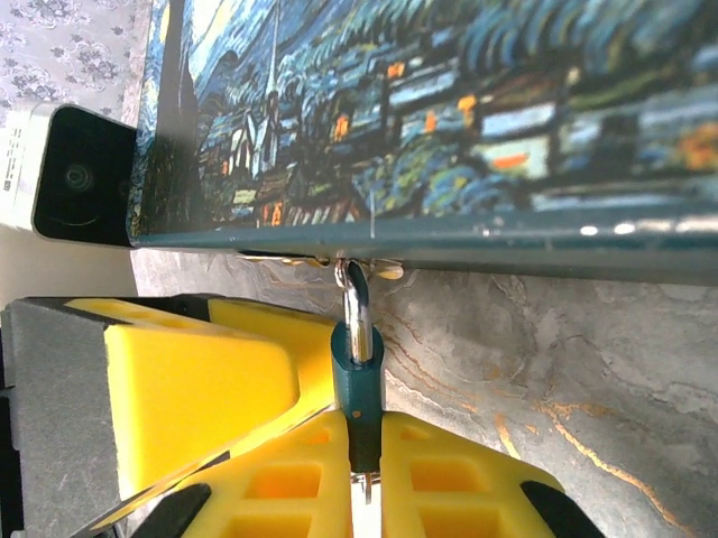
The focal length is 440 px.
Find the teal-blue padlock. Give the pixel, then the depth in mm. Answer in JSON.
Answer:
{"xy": [359, 376], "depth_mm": 86}

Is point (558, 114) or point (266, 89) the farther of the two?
point (266, 89)

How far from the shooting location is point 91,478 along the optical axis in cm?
9.0

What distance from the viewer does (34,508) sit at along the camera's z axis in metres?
0.10

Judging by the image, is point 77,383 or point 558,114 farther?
point 77,383

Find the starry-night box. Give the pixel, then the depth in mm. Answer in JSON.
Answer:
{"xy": [449, 112], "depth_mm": 42}

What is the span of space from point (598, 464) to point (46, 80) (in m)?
0.74

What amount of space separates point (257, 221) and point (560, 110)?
0.155ft

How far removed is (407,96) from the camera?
46 mm

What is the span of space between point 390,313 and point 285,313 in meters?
0.04

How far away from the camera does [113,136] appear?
146mm

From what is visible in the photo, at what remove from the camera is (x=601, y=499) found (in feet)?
0.31

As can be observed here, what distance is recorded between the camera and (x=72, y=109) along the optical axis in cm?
13.4

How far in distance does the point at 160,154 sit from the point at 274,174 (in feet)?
0.23

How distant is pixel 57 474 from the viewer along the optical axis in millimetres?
96

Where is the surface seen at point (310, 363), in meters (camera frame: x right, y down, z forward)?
(-0.015, 0.029, 0.135)

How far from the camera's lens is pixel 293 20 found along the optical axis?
0.07 metres

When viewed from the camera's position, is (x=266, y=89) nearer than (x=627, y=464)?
Yes

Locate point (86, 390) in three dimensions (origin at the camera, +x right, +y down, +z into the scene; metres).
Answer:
(-0.058, 0.026, 0.092)
